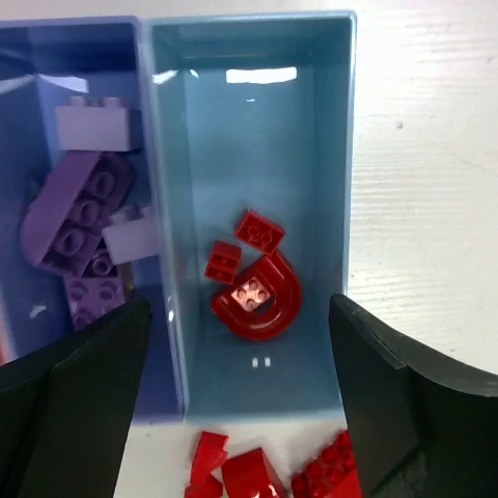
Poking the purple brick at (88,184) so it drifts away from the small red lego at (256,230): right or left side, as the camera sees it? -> Right
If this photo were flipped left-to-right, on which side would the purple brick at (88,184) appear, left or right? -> Right
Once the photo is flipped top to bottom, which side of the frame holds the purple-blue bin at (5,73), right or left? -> Left
